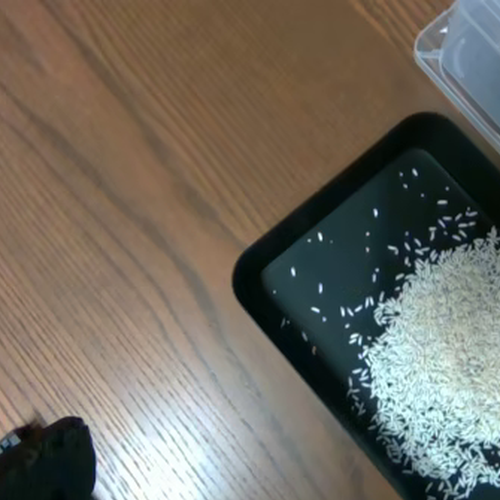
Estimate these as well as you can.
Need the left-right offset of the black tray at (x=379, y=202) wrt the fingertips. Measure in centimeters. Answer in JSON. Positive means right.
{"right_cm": 6.1}
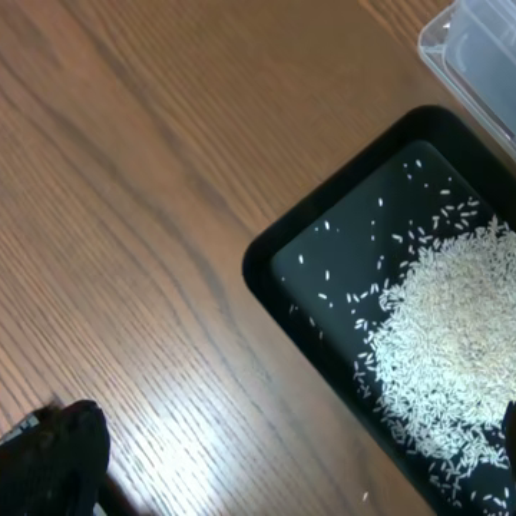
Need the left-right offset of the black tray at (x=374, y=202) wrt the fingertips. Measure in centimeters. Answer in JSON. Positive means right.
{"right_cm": 5.4}
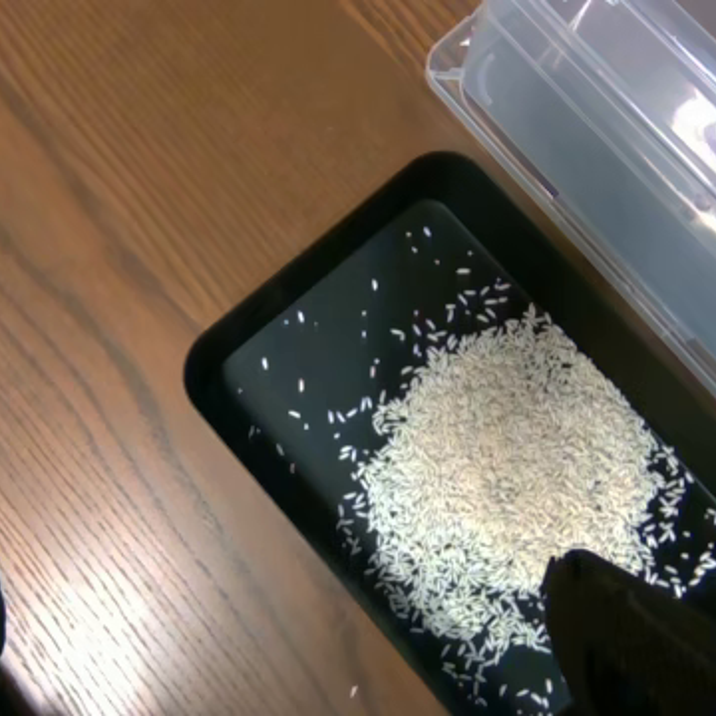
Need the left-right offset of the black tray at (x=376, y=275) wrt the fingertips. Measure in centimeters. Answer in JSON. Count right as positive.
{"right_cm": 5.9}
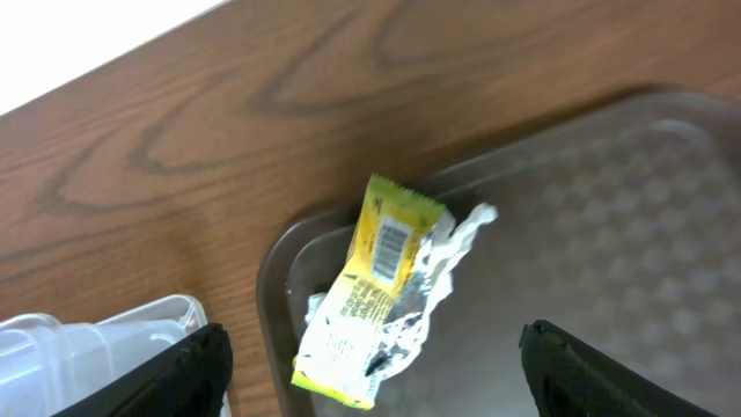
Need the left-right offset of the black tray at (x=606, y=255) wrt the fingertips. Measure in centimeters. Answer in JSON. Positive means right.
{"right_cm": 13.5}
